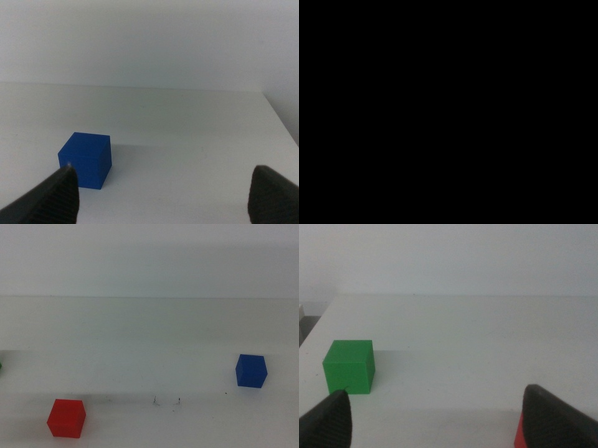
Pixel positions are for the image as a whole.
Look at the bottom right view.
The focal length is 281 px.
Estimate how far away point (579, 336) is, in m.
0.484
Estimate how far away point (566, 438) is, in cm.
8.5
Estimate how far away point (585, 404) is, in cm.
35.1
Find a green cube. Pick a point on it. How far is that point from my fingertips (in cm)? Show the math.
Where the fingertips would meet: at (439, 405), depth ≈ 11.9 cm
Green cube: at (349, 366), depth ≈ 34.1 cm
Forward = object depth - fingertip depth = 34.1 - 11.9 = 22.2 cm
Right of the fingertips ≈ -10.1 cm
Down from the fingertips ≈ 0.7 cm
Distance = sqrt(forward^2 + right^2 + down^2) = sqrt(22.2^2 + (-10.1)^2 + 0.7^2) = 24.4 cm
